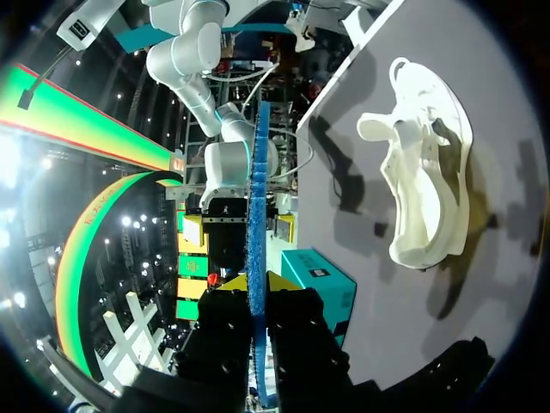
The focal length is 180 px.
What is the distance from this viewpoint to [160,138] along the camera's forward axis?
17.871 ft

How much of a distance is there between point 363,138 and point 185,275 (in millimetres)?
7531

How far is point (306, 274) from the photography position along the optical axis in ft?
1.646

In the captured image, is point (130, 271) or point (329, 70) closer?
point (329, 70)

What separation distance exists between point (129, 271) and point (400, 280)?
6133 millimetres

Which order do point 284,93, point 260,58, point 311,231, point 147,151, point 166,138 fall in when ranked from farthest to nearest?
point 166,138 > point 147,151 > point 260,58 > point 284,93 > point 311,231

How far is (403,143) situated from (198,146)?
246.9 cm

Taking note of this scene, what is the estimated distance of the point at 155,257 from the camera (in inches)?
215.76

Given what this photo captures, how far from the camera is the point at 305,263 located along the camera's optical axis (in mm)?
584

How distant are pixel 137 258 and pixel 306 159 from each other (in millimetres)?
6069

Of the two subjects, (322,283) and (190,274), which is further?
(190,274)

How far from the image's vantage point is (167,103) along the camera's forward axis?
17.608 feet

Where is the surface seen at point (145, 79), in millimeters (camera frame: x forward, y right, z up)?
(3828, -4047, 4145)

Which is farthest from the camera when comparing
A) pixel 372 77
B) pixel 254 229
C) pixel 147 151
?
pixel 147 151

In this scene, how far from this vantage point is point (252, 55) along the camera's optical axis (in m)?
3.450

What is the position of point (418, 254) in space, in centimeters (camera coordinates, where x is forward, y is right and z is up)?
(14.1, 15.9, -5.1)

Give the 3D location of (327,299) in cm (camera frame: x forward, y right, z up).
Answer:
(40.2, 14.9, -23.8)

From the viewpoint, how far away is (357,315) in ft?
1.252

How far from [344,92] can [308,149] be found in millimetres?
391

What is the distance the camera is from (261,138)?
8.7cm

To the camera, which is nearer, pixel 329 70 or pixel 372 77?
pixel 372 77

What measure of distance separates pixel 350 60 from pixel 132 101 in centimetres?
626.2

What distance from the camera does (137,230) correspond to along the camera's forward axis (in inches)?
185.34
